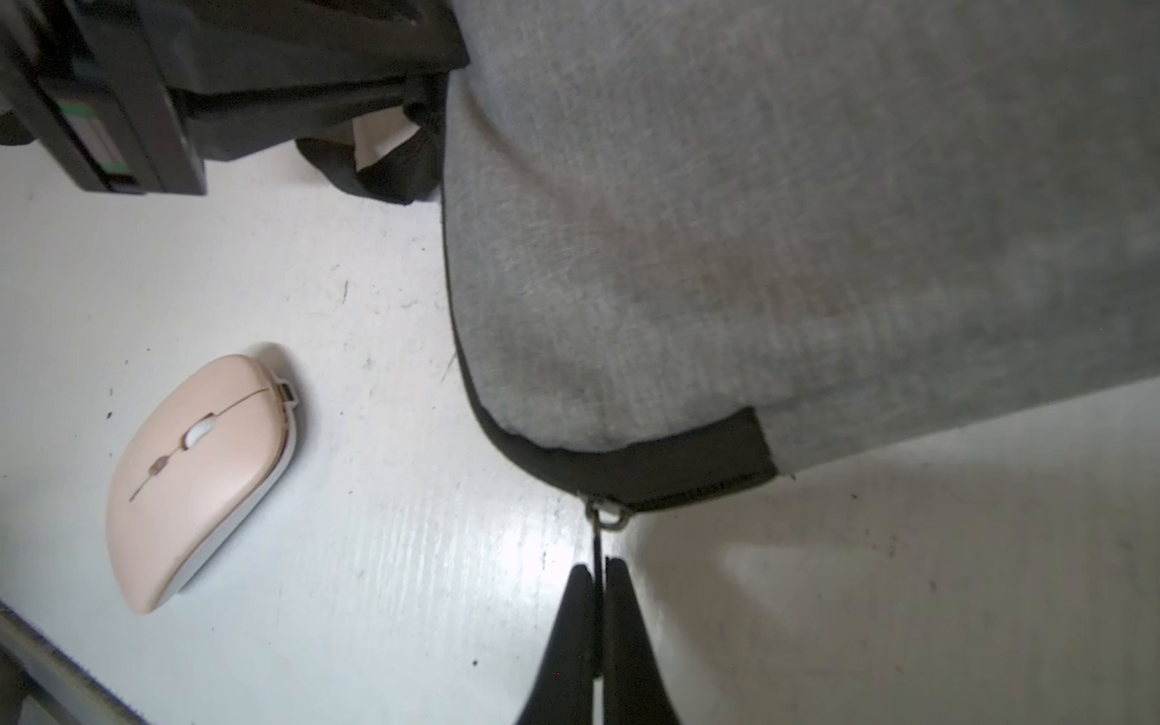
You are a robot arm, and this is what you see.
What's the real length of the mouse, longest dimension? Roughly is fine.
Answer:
10 cm, roughly.
